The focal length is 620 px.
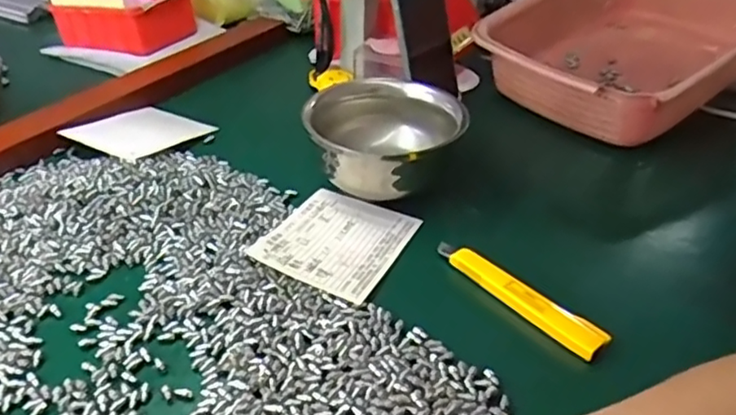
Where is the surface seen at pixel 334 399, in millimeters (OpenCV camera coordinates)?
(-19, 105, 341)

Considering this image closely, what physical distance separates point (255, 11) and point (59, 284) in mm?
482

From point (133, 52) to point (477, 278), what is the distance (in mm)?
477

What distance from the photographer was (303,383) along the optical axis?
0.348 m

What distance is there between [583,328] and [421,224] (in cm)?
14.6

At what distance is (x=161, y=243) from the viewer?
446mm

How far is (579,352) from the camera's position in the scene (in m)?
0.372

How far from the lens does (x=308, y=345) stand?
1.215ft

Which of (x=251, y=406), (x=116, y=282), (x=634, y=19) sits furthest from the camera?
(x=634, y=19)

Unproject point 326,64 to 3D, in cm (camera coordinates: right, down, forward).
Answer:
(-4.4, -15.1, 65.8)

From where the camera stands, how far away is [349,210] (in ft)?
1.587

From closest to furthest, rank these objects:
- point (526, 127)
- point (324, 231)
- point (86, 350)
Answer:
point (86, 350), point (324, 231), point (526, 127)

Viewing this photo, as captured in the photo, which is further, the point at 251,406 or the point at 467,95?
the point at 467,95

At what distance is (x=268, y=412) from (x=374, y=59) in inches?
15.41

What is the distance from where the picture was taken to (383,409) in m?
0.334

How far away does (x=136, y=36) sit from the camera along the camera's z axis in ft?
2.190

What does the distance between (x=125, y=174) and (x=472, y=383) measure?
0.300 metres

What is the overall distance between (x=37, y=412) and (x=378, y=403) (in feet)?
0.600

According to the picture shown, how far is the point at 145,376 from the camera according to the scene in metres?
0.353

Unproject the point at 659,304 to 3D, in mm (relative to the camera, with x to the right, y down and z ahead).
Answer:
(197, 65, 426)

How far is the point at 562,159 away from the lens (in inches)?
22.46

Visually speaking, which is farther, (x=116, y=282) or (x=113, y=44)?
(x=113, y=44)

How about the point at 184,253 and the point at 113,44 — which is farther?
the point at 113,44
